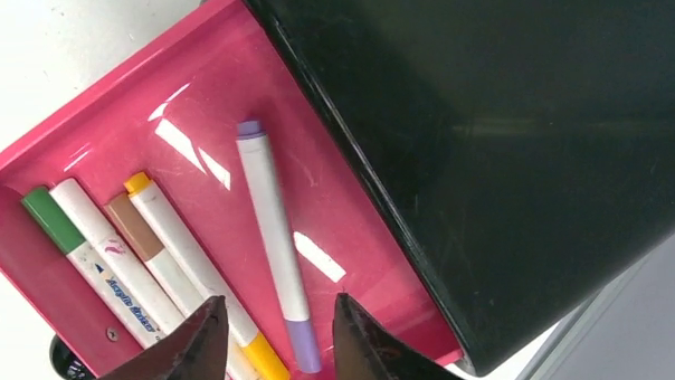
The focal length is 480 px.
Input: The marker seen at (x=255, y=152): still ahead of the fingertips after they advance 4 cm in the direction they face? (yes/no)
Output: yes
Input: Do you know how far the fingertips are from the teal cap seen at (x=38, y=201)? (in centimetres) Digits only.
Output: 12.4
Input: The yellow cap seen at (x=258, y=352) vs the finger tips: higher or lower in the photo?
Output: lower
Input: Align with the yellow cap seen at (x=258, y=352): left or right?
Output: left
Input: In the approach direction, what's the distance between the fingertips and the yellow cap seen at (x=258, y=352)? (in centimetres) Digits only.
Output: 2.6
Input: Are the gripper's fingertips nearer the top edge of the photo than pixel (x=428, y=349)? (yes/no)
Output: yes
